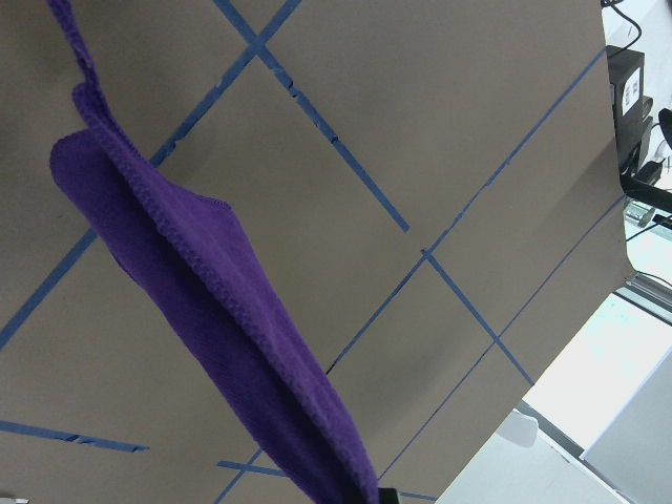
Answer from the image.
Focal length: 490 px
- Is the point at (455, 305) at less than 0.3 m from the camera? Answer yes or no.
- no
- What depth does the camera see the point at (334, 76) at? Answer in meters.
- I'd estimate 0.462 m.
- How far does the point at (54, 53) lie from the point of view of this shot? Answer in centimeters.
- 32.3 cm from the camera.
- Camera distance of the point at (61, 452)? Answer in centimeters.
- 48.8 cm or so.
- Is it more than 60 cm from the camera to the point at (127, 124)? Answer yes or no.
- no
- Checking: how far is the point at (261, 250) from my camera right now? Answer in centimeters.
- About 51.7 cm.
